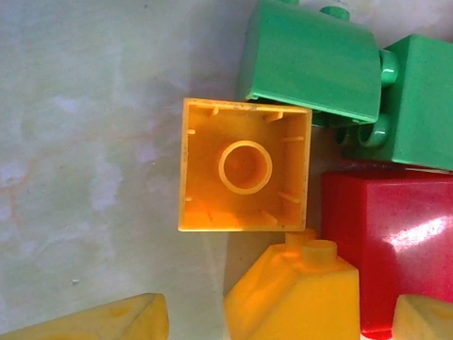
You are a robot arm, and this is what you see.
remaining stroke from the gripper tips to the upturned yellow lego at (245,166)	0.9 in
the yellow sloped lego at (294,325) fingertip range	0.7 in
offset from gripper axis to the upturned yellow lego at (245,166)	0.4 in left, 0.9 in up
